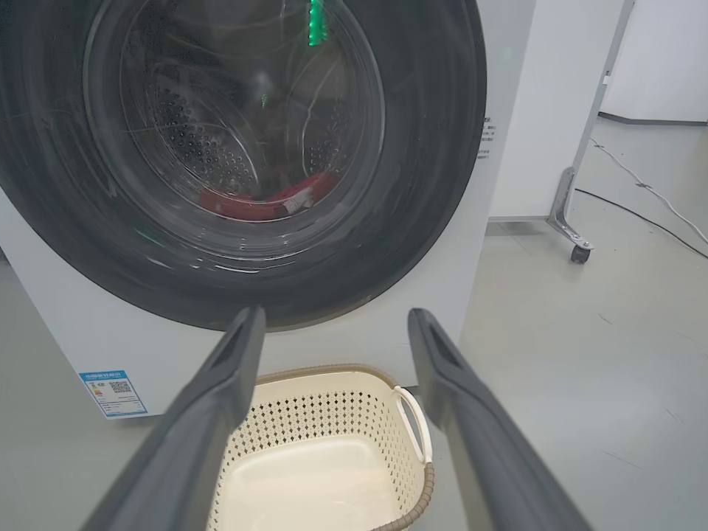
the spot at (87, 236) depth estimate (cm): 36
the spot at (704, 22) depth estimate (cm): 230
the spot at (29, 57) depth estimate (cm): 28
